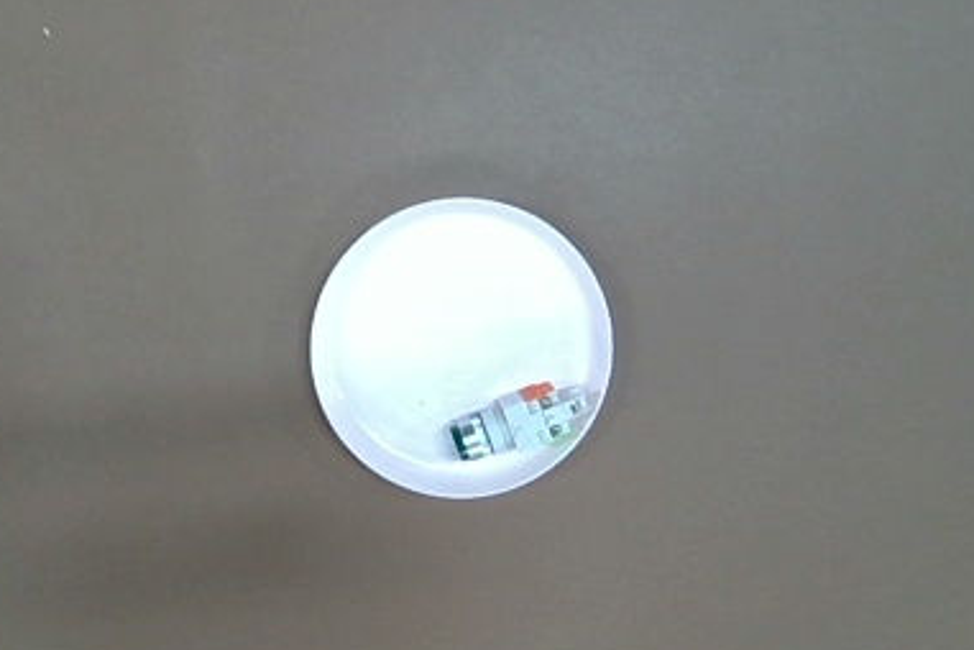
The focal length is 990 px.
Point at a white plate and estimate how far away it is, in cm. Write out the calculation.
Position in the image: (458, 305)
Edges: (313, 348), (612, 348)
Size in the image = 612 − 313 = 299 px
Actual size ≈ 18.5 cm
Distance from the camera = focal length × actual size ÷ size in the image = 990 × 18.5 ÷ 299 = 61.3 cm
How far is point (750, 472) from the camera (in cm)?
62.9
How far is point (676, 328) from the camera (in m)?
0.619
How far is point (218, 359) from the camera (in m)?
0.630
